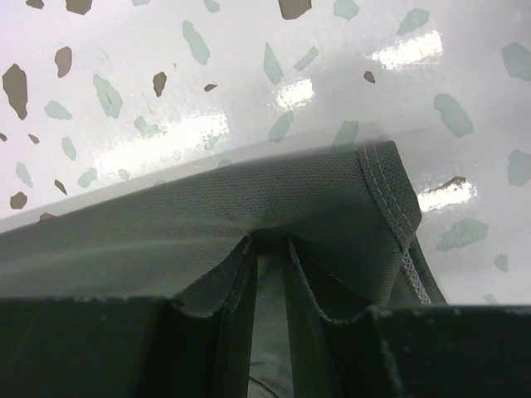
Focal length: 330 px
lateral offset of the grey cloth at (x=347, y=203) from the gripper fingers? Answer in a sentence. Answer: The left/right displacement of the grey cloth at (x=347, y=203) relative to the tool tip is 3.2 cm to the right.
